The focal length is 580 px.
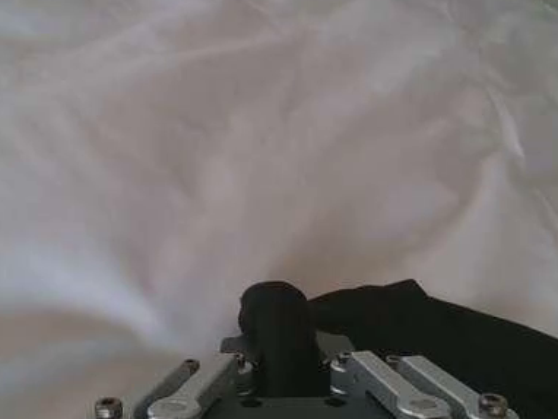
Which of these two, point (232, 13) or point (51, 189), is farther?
point (232, 13)

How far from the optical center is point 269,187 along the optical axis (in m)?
0.290

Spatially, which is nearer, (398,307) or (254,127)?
(398,307)

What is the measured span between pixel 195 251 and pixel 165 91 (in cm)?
11.6

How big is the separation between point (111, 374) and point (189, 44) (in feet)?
0.841

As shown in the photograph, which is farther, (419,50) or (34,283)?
(419,50)

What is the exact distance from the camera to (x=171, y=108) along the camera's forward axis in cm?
30.7

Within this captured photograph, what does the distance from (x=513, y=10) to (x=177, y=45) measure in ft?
2.301

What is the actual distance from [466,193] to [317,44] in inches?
7.64

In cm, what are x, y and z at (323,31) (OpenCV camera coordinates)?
(3.9, -15.8, 51.3)

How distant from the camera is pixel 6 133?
234 millimetres

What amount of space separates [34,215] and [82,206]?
0.79 inches

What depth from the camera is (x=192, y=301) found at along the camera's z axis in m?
0.224

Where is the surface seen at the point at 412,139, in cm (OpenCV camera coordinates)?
(8.9, -4.7, 39.1)

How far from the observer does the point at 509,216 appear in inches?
13.83

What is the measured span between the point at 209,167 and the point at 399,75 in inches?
9.97

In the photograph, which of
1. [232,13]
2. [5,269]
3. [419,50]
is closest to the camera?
[5,269]

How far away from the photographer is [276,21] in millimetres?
496

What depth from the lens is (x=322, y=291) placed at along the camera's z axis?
0.252 metres

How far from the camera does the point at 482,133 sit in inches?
17.41

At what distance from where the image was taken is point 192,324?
217mm

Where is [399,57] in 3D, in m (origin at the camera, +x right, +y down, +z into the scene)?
(0.106, -0.134, 0.513)

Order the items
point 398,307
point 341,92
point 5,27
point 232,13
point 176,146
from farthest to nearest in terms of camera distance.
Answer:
point 232,13, point 341,92, point 5,27, point 176,146, point 398,307
